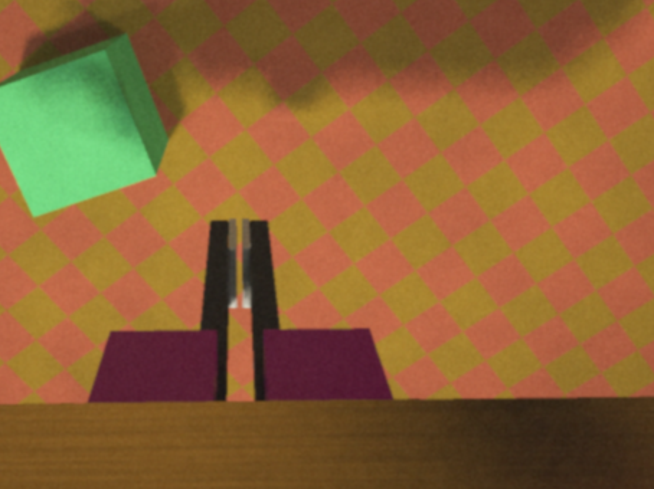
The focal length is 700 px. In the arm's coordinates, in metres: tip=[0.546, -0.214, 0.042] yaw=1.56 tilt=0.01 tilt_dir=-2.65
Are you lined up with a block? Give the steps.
Block: pixel (77, 125)
Where the gripper would land: (239, 149)
Error right in the image ≈ -0.041 m
Error up in the image ≈ 0.017 m
Image right, in the arm's axes = (cos(yaw), sin(yaw)) = (cos(1.56), sin(1.56)) = (0.011, 1.000)
Image up, in the arm's axes = (-sin(yaw), cos(yaw)) = (-1.000, 0.011)
Move = error right × image right + error up × image up = -0.041 × (0.011, 1.000) + 0.017 × (-1.000, 0.011) = (-0.017, -0.041) m
Goal = tip + move = (0.546, -0.214) + (-0.017, -0.041) = (0.529, -0.255) m
Distance to move = √((-0.017)² + (-0.041)²) = 0.044 m
Lined up (within 0.02 m)? 0.044 ≥ 0.02, so no
